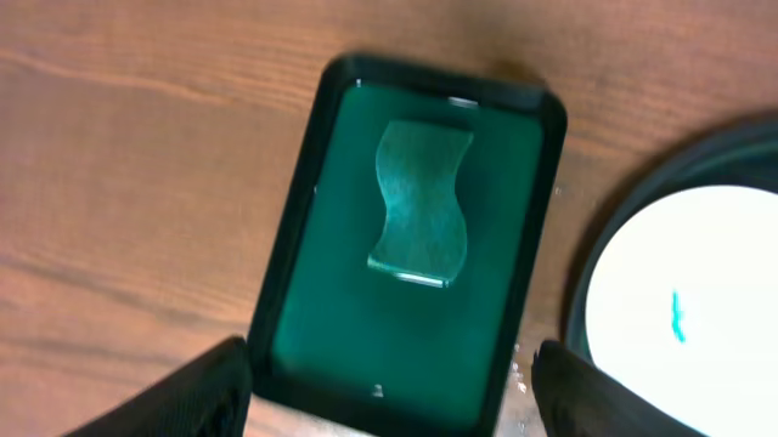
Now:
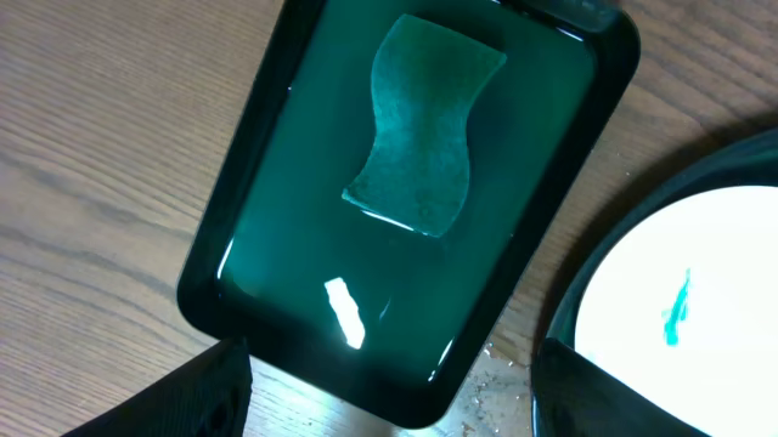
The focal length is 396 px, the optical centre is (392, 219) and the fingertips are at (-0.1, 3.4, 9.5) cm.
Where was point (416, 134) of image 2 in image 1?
[417, 202]
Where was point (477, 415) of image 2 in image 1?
out of view
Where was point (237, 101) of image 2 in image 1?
[276, 208]
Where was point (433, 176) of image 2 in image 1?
[437, 233]
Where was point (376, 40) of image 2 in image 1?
[374, 145]
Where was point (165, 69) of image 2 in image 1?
[220, 194]
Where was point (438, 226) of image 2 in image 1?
[449, 271]
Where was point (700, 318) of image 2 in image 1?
[699, 315]
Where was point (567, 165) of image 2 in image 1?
[540, 205]
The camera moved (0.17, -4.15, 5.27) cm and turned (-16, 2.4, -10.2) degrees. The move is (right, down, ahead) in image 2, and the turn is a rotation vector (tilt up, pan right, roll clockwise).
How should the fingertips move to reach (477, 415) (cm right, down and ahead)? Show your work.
In image 1: out of view, so can't triangulate
Estimated depth ≈ 28.7 cm
Right of the camera ≈ 6.2 cm
Down from the camera ≈ 14.4 cm
From the fingertips = (right, down, depth) - fingertips = (6.2, 14.4, 28.7) - (-0.1, 3.4, 9.5) = (6.3, 11.0, 19.2) cm
Would closing now pinch that exact spot? no
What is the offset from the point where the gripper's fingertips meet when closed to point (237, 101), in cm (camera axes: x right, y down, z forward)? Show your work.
In image 1: (276, 208)
Lens distortion: small
Corrected for the turn = (276, 208) rotated by (16, -2.4, 10.2) degrees = (265, 69)
Shift in y = 69 - 101 = -32 px
Pixels from centre = 69 - 219 = -150 px
Depth = (focal length · move down - pixels from centre · move ahead) / shift = (396 · (-4.15) - (-150) · 5.27) / (-32) = (-1643.4 - (-790.5)) / (-32) = -852.9 / (-32) = 26.7 cm
Right of the camera = (x - centre x) · depth / focal length = (237 - 392) · 26.7 / 396 = -10.5 cm
Down from the camera = (y - centre y) · depth / focal length = (101 - 219) · 26.7 / 396 = -8.0 cm
From the fingertips = (right, down, depth) - fingertips = (-10.5, -8.0, 26.7) - (-0.1, 3.4, 9.5) = (-10.4, -11.4, 17.2) cm
Would closing now pinch that exact spot? no
